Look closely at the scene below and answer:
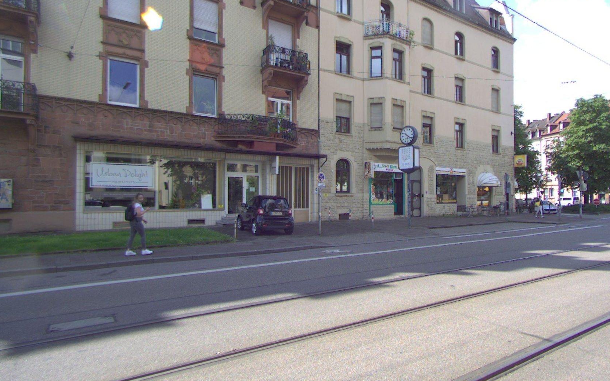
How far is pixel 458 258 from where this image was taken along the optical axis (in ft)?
28.3

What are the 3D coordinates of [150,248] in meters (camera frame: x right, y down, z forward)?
(-4.35, 1.58, 10.48)

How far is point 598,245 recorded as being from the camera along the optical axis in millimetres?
10718

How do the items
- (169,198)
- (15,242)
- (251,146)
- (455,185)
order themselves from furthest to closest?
(455,185) → (169,198) → (251,146) → (15,242)

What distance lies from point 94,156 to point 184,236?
938 centimetres

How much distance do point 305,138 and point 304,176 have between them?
207 cm

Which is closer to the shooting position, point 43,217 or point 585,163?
point 43,217

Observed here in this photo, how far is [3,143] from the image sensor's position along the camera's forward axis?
543 inches

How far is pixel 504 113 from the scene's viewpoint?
103 feet

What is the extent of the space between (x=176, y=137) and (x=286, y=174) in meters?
6.01

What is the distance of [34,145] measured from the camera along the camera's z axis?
1421 centimetres

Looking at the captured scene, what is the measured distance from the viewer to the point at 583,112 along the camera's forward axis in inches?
1597

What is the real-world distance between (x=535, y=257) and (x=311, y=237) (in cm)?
745

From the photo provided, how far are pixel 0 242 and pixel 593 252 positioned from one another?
15806 mm

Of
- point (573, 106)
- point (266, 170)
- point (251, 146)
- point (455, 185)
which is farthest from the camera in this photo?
point (573, 106)

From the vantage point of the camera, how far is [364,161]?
22.2 metres

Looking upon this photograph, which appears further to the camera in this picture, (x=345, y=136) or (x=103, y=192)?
(x=345, y=136)

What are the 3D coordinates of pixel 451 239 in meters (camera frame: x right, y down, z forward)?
(5.42, 1.75, 13.07)

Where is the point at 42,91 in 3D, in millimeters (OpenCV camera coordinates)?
(-10003, -3636, 14396)

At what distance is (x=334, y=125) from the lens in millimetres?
21715

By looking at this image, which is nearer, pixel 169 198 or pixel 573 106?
pixel 169 198

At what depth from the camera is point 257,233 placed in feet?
45.7

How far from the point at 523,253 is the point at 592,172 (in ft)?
137
